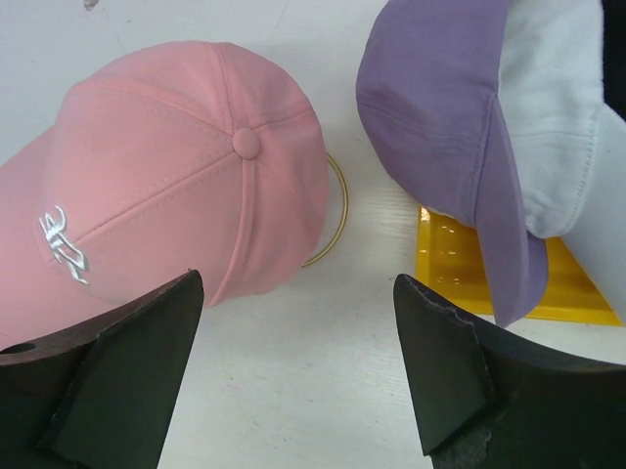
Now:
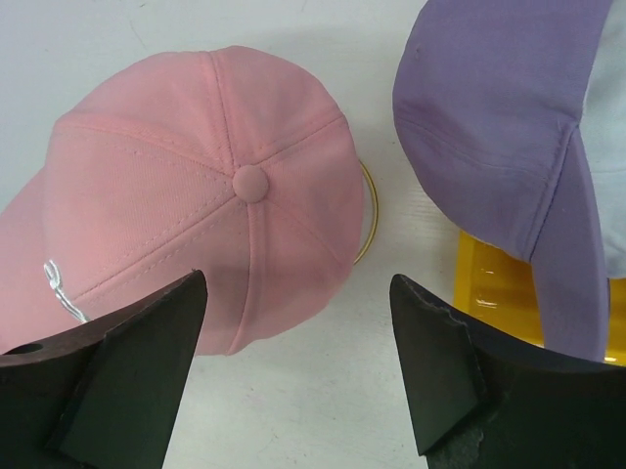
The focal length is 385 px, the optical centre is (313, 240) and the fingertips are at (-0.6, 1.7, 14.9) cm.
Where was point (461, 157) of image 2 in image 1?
[412, 131]
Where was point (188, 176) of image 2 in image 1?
[196, 132]
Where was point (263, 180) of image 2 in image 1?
[256, 142]
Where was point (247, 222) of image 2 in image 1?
[241, 175]
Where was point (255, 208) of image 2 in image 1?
[248, 164]
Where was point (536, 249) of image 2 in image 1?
[477, 207]
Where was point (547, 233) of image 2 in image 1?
[483, 190]
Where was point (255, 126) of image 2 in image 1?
[250, 100]
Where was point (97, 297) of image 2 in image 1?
[105, 234]
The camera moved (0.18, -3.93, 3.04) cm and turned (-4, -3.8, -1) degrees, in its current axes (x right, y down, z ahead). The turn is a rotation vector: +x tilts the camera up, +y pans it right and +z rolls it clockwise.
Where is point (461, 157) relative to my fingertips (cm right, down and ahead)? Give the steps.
In image 1: (412, 131)
Lens distortion: small
Corrected for the turn = (412, 131) rotated by (4, 3.8, 1) degrees = (445, 101)
Disparity in y = 101 - 157 = -56 px
Pixels from centre = 101 - 240 = -139 px
Depth = (focal length * move down - pixels from centre * move ahead) / disparity = (385 * (-3.93) - (-139) * 3.04) / (-56) = (-1513.05 - (-422.56)) / (-56) = -1090.49 / (-56) = 19.5 cm
Right of the camera = (x - centre x) * depth / focal length = (461 - 313) * 19.5 / 385 = 7.5 cm
Down from the camera = (y - centre y) * depth / focal length = (157 - 240) * 19.5 / 385 = -4.2 cm
Offset = (right, down, depth) - fingertips = (7.5, -4.2, 19.5) - (-0.6, 1.7, 14.9) = (8.1, -5.9, 4.6) cm
Between the fingers? no
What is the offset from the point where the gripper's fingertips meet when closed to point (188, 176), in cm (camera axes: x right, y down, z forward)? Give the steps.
In image 1: (196, 132)
Lens distortion: small
Corrected for the turn = (196, 132) rotated by (4, 3.8, 1) degrees = (223, 103)
Disparity in y = 103 - 176 = -73 px
Pixels from centre = 103 - 240 = -137 px
Depth = (focal length * move down - pixels from centre * move ahead) / disparity = (385 * (-3.93) - (-137) * 3.04) / (-73) = (-1513.05 - (-416.48)) / (-73) = -1096.57 / (-73) = 15.0 cm
Right of the camera = (x - centre x) * depth / focal length = (188 - 313) * 15.0 / 385 = -4.9 cm
Down from the camera = (y - centre y) * depth / focal length = (176 - 240) * 15.0 / 385 = -2.5 cm
Offset = (right, down, depth) - fingertips = (-4.9, -2.5, 15.0) - (-0.6, 1.7, 14.9) = (-4.3, -4.2, 0.1) cm
Between the fingers? no
